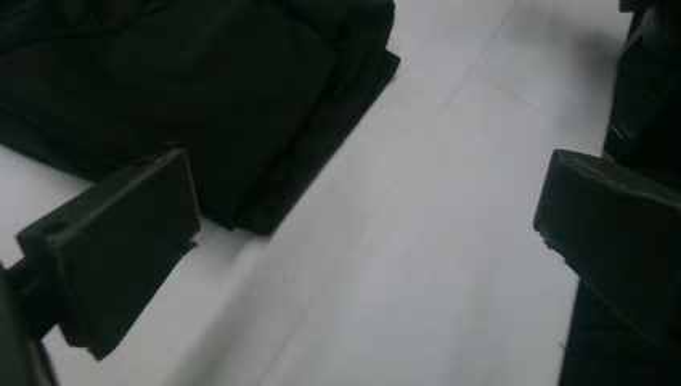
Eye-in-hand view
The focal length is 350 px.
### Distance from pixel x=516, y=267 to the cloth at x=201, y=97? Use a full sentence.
The actual distance between the cloth at x=201, y=97 and pixel x=516, y=267 is close to 17.5 centimeters.

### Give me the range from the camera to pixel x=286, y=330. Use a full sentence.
The range from the camera to pixel x=286, y=330 is 13.7 centimeters.

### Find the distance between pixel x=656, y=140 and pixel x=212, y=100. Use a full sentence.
The distance separating pixel x=656, y=140 and pixel x=212, y=100 is roughly 28.8 centimeters.

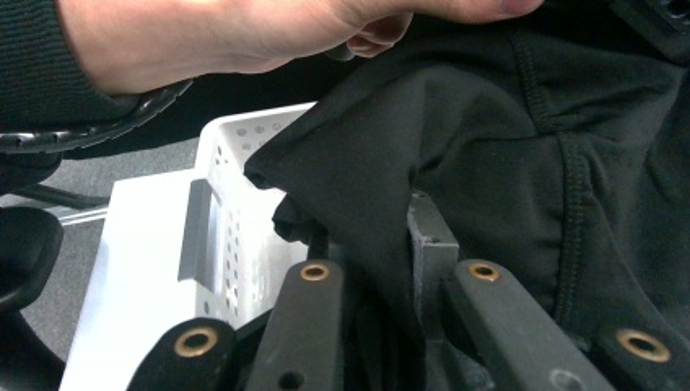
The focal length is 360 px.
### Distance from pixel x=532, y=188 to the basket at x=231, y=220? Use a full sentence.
The actual distance between the basket at x=231, y=220 and pixel x=532, y=188 is close to 22.3 centimeters.

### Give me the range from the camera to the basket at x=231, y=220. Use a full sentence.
The range from the camera to the basket at x=231, y=220 is 28.4 centimeters.

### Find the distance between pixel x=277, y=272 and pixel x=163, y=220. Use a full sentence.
The distance separating pixel x=277, y=272 and pixel x=163, y=220 is roughly 13.1 centimeters.

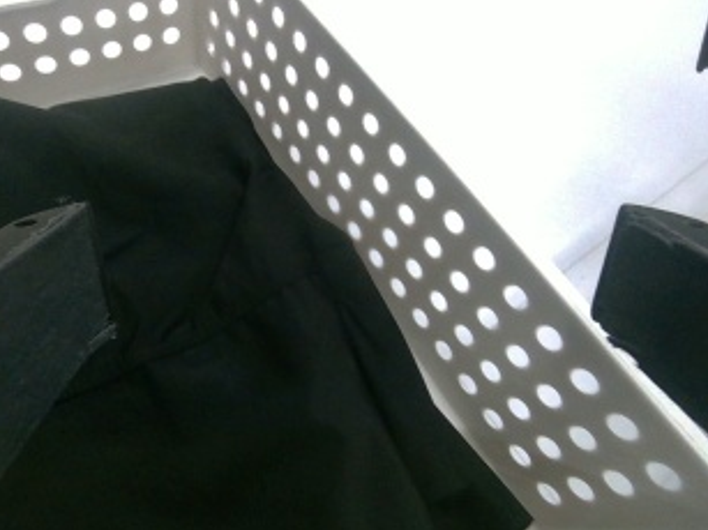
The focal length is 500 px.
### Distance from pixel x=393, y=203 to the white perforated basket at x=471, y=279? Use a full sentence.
The actual distance between the white perforated basket at x=471, y=279 and pixel x=393, y=203 is close to 3.9 centimeters.

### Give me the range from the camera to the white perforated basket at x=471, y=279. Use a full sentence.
The range from the camera to the white perforated basket at x=471, y=279 is 16.6 centimeters.

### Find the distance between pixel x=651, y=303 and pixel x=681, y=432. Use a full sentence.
The distance separating pixel x=651, y=303 and pixel x=681, y=432 is roughly 7.3 centimeters.

